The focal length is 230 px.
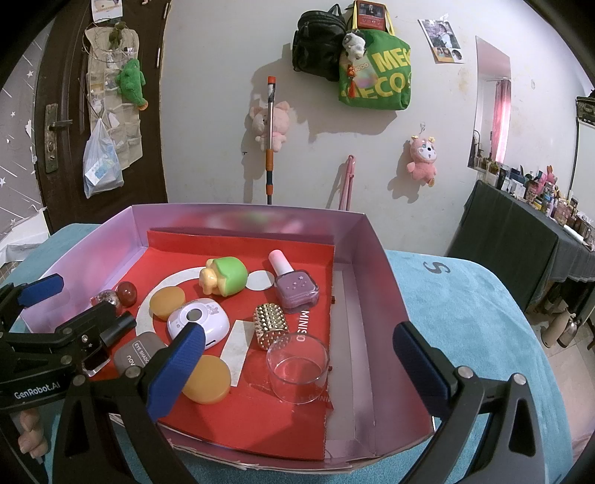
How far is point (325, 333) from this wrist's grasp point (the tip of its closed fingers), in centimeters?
6.6

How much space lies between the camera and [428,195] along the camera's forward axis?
1.081 meters

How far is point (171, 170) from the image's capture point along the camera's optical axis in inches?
44.63

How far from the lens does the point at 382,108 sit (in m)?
0.790

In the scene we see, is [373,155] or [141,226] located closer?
[141,226]

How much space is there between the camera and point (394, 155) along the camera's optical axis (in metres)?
0.994

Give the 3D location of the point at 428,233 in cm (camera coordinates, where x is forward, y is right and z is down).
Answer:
(120.6, 78.1, -15.1)

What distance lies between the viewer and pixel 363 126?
3.066 feet

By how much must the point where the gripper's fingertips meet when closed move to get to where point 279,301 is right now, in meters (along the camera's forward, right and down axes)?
(0.086, -0.019, 0.005)

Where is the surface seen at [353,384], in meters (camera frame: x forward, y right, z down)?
(0.148, 0.041, 0.093)

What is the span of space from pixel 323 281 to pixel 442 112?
1202 millimetres

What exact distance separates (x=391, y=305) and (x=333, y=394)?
75 mm

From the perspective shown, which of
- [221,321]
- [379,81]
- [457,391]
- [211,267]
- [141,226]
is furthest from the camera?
[379,81]

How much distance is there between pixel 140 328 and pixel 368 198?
1.166m

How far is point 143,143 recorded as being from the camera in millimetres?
885

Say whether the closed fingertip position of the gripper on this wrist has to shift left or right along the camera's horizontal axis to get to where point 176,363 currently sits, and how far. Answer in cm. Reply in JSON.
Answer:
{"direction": "left", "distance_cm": 5.1}

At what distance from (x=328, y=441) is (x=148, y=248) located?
316mm

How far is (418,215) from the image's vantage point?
1155 millimetres

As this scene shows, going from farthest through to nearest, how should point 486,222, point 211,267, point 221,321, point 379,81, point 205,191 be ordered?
point 205,191 → point 486,222 → point 379,81 → point 211,267 → point 221,321

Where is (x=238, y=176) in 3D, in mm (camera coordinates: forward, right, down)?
(1139, -317, -438)

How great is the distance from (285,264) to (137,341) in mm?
159

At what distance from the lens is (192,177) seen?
1.155 metres

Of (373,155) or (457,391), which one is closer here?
(457,391)

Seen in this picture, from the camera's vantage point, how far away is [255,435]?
11.0 cm

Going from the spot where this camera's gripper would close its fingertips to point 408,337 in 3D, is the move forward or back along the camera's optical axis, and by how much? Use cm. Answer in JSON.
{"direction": "back", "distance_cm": 3.9}

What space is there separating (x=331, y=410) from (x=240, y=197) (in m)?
1.212

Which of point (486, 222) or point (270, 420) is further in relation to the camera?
point (486, 222)
